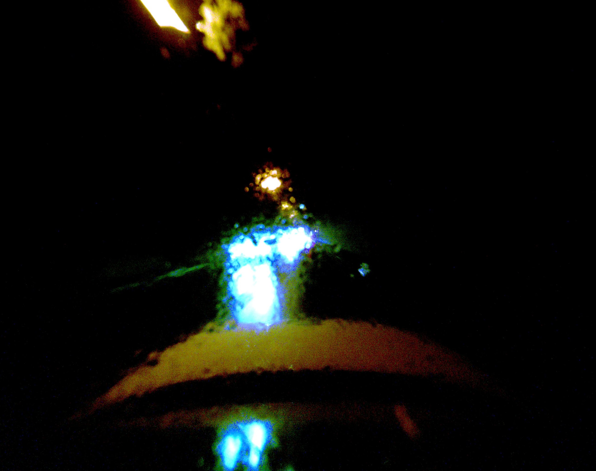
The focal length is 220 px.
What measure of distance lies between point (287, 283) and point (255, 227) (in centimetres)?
896

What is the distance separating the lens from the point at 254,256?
1511 cm

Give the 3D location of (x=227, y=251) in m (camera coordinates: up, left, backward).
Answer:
(-1.41, 6.41, -19.03)

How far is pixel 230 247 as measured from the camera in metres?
19.4

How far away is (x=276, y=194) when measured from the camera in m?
18.9

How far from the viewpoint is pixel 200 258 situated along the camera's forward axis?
13.9 meters

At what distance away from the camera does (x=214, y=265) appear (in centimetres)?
1243

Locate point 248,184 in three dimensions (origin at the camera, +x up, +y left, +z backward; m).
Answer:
(3.25, 3.60, -14.86)

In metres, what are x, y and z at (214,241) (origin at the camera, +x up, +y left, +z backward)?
(-0.53, 6.50, -16.50)

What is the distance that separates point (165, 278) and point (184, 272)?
1142 millimetres

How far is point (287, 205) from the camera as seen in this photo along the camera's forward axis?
2470 cm

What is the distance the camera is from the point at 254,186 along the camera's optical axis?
1549 cm

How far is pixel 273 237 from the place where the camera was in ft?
50.5

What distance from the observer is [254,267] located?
49.5ft
